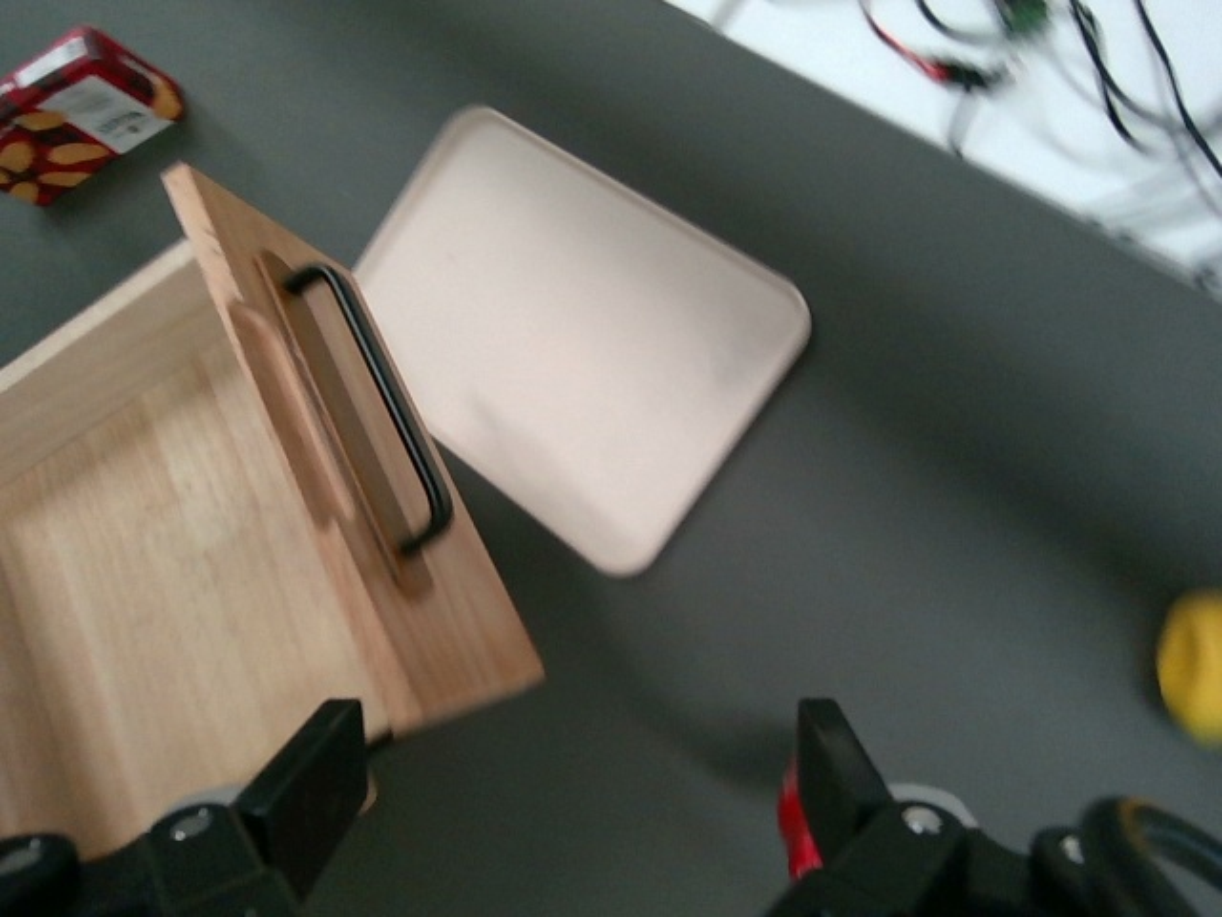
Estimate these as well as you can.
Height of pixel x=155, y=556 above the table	24.2 centimeters.
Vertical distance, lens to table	58.0 centimeters.
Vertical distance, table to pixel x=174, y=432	24.0 centimeters.
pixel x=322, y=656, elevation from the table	25.2 centimeters.
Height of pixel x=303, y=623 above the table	24.9 centimeters.
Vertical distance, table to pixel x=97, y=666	24.4 centimeters.
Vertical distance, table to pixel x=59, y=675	24.4 centimeters.
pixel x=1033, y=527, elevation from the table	0.0 centimeters.
